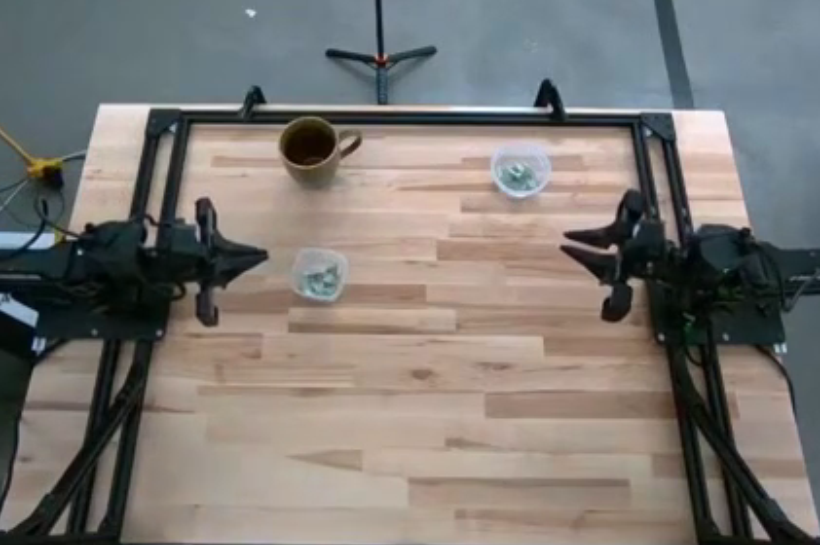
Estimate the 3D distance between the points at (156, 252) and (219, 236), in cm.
8.6
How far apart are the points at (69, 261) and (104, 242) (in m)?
0.107
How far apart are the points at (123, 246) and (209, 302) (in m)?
0.131
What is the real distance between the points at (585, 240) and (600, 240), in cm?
2.1
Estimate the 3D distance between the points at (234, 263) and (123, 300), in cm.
18.9
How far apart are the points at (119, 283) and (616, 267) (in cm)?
68.5
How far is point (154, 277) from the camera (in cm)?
85.5
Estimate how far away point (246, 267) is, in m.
0.885
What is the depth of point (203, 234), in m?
0.888
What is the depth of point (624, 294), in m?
0.820
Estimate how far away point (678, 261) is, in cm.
84.1
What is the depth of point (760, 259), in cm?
84.0
